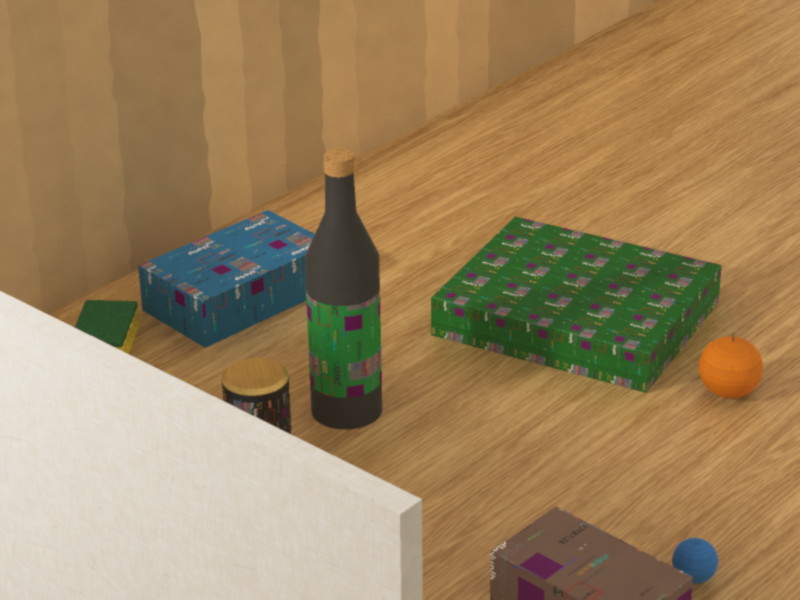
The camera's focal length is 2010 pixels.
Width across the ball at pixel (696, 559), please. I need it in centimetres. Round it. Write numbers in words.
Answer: Four centimetres
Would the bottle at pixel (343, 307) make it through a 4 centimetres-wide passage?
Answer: No
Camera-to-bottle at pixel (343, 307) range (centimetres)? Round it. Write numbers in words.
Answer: Two hundred three centimetres
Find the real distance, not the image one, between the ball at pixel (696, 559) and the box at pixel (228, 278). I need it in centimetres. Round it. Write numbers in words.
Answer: Sixty-eight centimetres
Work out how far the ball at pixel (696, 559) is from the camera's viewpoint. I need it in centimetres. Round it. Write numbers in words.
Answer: One hundred eighty-five centimetres
